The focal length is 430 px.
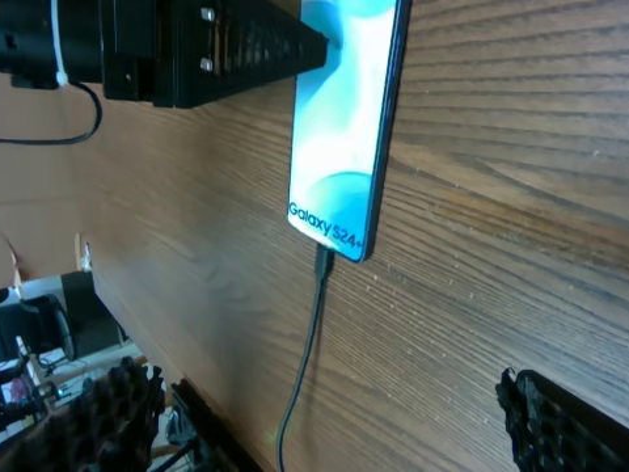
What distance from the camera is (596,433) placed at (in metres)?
0.063

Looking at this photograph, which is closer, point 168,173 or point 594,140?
point 594,140

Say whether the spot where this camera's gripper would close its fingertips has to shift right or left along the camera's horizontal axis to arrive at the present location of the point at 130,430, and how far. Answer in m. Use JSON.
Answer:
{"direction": "left", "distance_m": 0.039}

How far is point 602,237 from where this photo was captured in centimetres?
16.0

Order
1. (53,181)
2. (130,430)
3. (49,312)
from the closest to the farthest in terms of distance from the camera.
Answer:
1. (130,430)
2. (53,181)
3. (49,312)

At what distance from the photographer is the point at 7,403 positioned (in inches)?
78.99

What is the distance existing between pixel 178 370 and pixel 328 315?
364 mm

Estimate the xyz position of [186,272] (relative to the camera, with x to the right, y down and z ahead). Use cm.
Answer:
(-14.2, 4.0, 48.7)

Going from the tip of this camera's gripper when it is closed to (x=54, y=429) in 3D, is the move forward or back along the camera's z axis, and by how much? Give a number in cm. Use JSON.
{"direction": "back", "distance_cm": 2.8}

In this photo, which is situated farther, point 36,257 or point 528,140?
point 36,257

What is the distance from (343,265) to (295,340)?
98mm

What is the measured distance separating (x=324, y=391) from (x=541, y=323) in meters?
0.192

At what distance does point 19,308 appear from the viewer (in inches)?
129.66

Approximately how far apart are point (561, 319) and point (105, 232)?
0.699 metres

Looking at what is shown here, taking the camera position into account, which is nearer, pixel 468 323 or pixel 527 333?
pixel 527 333

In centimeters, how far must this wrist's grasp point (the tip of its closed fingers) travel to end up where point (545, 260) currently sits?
12.9

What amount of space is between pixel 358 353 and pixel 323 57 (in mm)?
188

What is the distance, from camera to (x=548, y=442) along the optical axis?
76mm

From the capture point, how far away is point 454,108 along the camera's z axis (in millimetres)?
196

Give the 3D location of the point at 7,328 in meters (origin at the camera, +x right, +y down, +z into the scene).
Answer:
(-2.189, 0.661, 3.166)

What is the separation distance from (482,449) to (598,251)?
0.426 ft

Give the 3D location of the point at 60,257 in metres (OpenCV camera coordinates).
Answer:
(-0.468, 0.040, 0.815)

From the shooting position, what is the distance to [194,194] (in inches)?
16.87

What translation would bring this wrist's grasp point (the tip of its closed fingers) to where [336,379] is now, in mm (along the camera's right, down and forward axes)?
(11, 72, 221)

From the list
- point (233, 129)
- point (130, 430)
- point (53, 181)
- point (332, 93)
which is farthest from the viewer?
point (53, 181)

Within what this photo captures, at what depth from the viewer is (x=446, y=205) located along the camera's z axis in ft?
0.694

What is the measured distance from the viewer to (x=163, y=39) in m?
0.192
